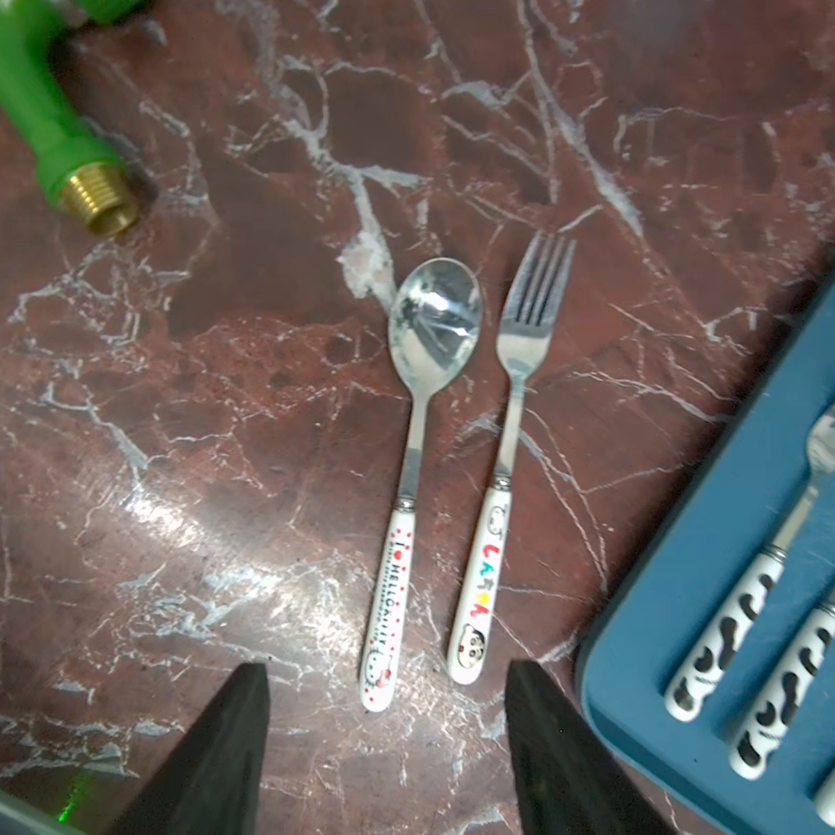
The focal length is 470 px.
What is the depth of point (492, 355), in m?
0.202
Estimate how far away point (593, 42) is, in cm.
19.5
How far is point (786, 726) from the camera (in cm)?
21.7
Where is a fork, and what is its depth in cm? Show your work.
Location: (533, 303)
Edges: (450, 676), (548, 236)
Size in the image = sqrt((548 - 450)^2 + (676 - 236)^2) = 451 px
Real size ≈ 18.2 cm
Depth = focal length * real size / size in the image = 470 * 18.2 / 451 = 19.0 cm
